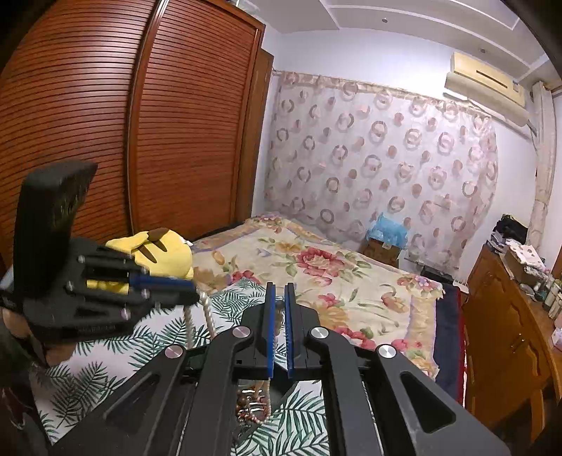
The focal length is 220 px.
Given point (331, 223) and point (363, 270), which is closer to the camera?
point (363, 270)

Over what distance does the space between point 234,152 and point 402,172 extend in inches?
55.74

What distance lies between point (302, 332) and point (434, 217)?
2.027 metres

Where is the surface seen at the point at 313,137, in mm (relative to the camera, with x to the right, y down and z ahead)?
(320, -966, 1928)

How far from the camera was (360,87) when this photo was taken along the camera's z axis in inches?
60.49

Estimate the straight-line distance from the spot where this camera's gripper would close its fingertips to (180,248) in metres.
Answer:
0.729

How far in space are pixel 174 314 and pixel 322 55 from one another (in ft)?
7.933

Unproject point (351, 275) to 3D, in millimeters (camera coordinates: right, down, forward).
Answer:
(383, 210, 1113)

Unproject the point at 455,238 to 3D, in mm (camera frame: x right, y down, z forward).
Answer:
(1569, 16, 1474)

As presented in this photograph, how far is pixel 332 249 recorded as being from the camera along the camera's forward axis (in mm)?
1330

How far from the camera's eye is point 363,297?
37.89 inches

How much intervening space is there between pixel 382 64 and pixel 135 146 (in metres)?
2.079

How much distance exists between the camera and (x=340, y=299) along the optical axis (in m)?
0.927

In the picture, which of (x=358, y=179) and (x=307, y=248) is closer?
(x=307, y=248)

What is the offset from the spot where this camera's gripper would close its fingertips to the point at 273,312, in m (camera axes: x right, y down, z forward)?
(-0.004, -0.002, -0.035)

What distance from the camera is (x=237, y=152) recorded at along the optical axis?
4.144ft

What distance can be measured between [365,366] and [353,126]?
2.056 m

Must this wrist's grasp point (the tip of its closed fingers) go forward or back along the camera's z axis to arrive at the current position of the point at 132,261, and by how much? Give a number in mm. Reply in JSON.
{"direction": "forward", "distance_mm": 36}

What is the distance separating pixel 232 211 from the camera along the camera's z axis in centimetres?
143.0

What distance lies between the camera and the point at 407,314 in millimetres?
854

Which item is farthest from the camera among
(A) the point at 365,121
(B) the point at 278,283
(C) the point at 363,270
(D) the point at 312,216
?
(D) the point at 312,216

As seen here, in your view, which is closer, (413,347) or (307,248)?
(413,347)

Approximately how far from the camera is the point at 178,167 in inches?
37.20

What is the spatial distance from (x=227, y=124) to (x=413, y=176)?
155.5cm

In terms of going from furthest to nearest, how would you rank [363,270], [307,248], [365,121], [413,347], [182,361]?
[365,121] > [307,248] > [363,270] > [413,347] > [182,361]

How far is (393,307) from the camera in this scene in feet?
2.948

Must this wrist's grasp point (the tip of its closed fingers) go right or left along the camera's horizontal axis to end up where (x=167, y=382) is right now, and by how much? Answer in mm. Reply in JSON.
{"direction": "left", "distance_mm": 37}
